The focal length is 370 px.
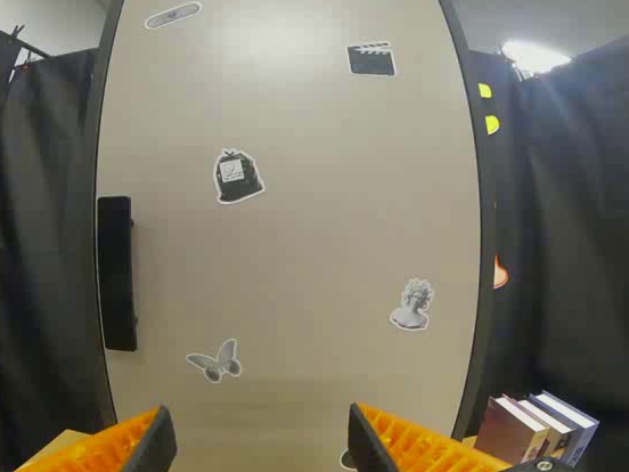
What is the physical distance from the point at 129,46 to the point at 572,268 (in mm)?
1080

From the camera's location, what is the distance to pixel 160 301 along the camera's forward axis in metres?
0.298

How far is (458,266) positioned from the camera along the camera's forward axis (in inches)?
12.36

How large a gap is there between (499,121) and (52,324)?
1.688m

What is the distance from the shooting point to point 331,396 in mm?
311

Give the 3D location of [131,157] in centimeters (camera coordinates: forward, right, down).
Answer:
(29.7, -16.0, -8.2)

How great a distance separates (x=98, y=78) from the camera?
0.297 metres

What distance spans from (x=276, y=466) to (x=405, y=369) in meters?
0.175

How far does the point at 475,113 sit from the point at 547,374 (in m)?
0.928

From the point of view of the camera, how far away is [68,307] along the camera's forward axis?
38.32 inches

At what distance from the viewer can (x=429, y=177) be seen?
31.2 cm

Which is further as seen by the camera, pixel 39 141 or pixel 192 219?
pixel 39 141

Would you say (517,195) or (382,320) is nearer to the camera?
(382,320)

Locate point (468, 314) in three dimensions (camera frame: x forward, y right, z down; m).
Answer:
(0.315, 0.143, 0.079)

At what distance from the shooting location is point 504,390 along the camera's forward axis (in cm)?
97.6

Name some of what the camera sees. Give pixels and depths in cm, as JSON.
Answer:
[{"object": "dark vertical handle", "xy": [115, 271], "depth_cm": 27.7}, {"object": "tall cabinet", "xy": [287, 237], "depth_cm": 30.5}]

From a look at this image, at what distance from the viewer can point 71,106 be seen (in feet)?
3.532
